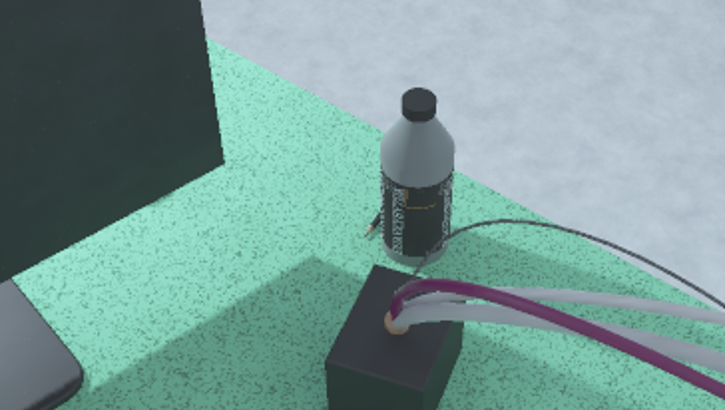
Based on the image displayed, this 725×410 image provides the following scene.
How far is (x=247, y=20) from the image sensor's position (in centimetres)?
268.2

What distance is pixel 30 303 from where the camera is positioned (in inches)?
41.01

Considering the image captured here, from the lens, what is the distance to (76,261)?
108.4 centimetres

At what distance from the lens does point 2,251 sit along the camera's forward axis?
0.948 metres

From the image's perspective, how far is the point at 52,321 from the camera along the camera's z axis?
103.9 centimetres

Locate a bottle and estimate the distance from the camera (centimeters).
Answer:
[417,182], 98.4 centimeters

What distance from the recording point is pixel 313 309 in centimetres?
104.1

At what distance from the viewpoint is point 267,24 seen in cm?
267.2
